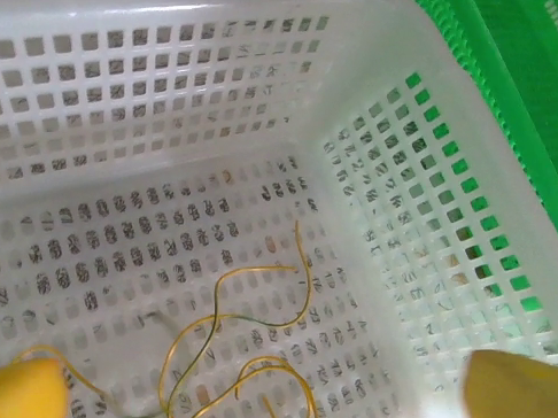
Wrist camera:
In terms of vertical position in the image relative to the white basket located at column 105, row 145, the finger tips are further down.
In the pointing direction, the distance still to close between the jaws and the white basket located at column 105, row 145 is 15.6 cm.
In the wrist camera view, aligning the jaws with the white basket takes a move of 8.1 cm left and 0.2 cm up.
